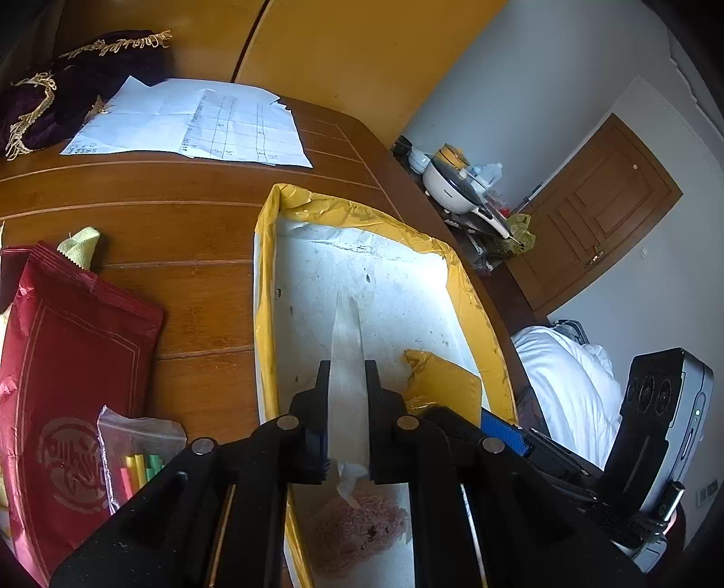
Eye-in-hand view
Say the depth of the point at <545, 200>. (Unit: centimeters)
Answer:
About 204.3 cm.
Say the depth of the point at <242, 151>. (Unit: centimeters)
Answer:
About 25.2 cm.
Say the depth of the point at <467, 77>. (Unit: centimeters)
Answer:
About 95.8 cm.
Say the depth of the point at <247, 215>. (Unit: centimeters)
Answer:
About 20.8 cm.
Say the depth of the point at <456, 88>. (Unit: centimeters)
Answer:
About 101.9 cm.
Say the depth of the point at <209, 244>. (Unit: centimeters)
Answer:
About 17.6 cm.
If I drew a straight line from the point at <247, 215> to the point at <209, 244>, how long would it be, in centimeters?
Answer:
About 4.6 cm.
